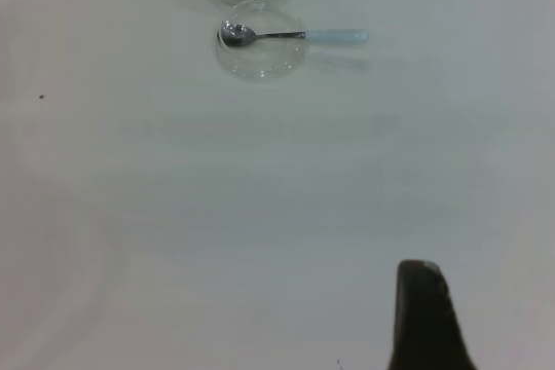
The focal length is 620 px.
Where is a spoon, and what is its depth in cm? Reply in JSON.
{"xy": [235, 35], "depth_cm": 59.3}
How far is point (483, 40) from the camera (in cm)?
57.9
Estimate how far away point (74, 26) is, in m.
0.61
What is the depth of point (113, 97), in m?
0.57
